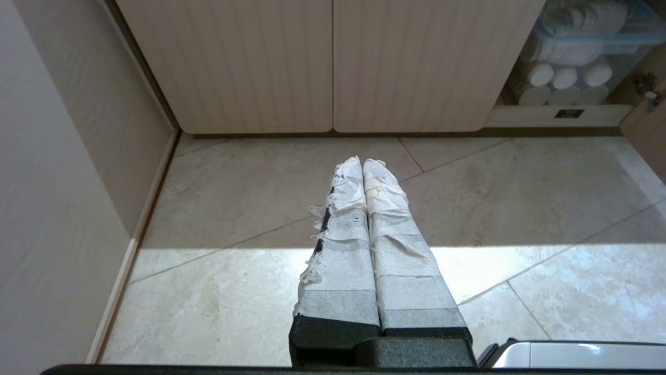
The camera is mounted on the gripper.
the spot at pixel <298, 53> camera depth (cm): 75.9
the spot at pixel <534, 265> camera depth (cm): 80.2
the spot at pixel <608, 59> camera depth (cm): 85.8
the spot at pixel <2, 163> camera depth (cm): 48.3
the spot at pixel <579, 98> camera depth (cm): 95.4
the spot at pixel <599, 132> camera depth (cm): 104.3
